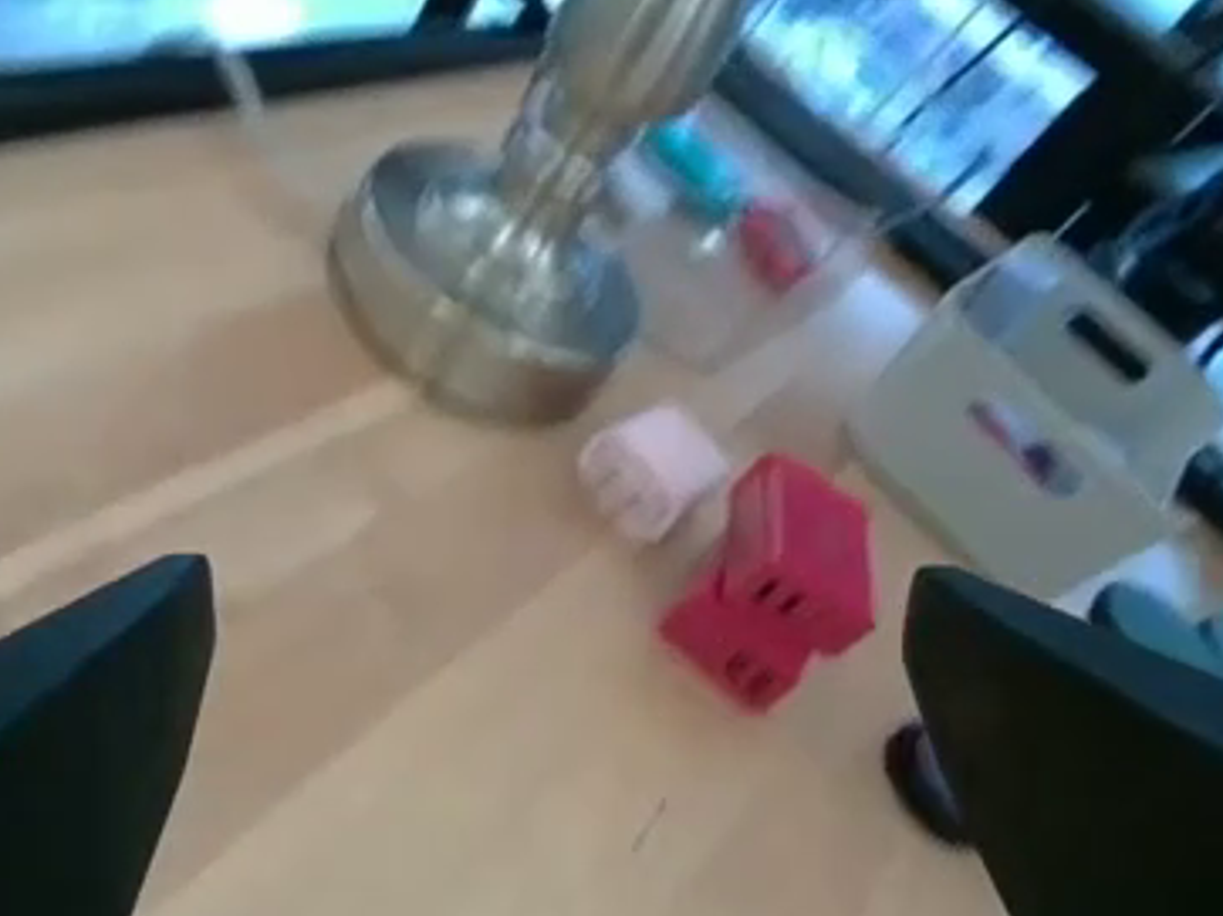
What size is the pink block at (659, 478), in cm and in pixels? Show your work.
True size ~ 4.3 cm
Edges: (612, 424), (690, 513)
Apparent size = sqrt((690 - 612)**2 + (513 - 424)**2) = 118 px
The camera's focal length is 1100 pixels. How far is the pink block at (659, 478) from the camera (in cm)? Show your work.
Depth = focal length * true size / apparent size = 1100 * 4.3 / 118 = 40.1 cm
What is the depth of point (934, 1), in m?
1.132
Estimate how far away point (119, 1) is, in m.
2.223
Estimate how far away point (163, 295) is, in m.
0.381
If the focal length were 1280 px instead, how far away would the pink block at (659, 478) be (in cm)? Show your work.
Depth = focal length * true size / apparent size = 1280 * 4.3 / 118 = 46.6 cm
